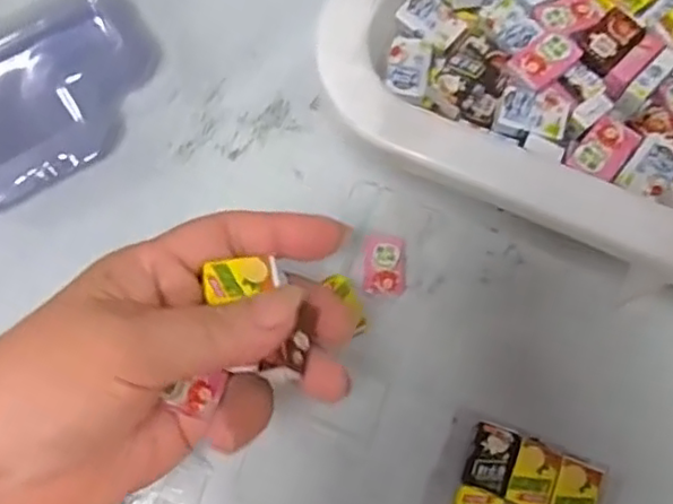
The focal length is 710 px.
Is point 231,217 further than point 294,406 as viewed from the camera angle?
No

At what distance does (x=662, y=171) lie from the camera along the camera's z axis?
0.863 feet

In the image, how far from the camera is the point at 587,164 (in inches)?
10.28

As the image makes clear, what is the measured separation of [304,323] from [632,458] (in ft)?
0.496

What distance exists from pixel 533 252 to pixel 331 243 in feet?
0.350

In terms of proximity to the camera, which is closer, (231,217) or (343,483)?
(231,217)

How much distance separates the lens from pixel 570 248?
313mm

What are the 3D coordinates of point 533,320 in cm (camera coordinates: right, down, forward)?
(8.4, 2.9, 30.5)

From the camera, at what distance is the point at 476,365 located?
0.300m

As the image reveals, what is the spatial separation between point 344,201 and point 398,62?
0.069 m

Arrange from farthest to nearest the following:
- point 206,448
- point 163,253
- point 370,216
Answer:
point 370,216 → point 206,448 → point 163,253

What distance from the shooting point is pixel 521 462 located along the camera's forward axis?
0.280 m

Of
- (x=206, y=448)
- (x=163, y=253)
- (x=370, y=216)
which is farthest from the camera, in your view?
(x=370, y=216)

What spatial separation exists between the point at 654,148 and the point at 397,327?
0.399 ft

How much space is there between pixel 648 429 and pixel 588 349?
3.9cm

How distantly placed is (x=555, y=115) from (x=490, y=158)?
34 millimetres

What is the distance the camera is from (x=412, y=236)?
315 millimetres

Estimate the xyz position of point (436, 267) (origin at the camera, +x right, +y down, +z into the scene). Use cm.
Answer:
(4.4, 0.7, 31.2)

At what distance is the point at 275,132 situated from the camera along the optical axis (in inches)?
12.92

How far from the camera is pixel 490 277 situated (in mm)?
310

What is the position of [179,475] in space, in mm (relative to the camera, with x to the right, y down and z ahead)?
(-63, 89, 282)

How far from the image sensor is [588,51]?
0.904 ft

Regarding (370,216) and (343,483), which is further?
(370,216)
